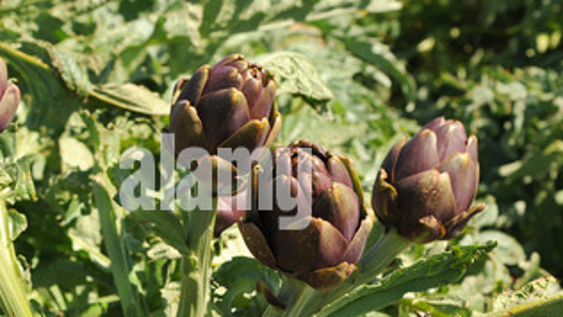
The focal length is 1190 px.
[request] Is the artichoke seen at (316,228) small enough across to fit a 200 millimeters opening? Reply YES or NO.
[reply] YES
[request] i need the depth for the serrated leaf seen at (392,291)
Use a full sentence.
[reply] The distance between the lens and the serrated leaf seen at (392,291) is 843 millimeters.
[request] Camera-to-thick green stem seen at (13,285) range? Use a full sentence.
[reply] The range from the camera to the thick green stem seen at (13,285) is 861 millimeters.
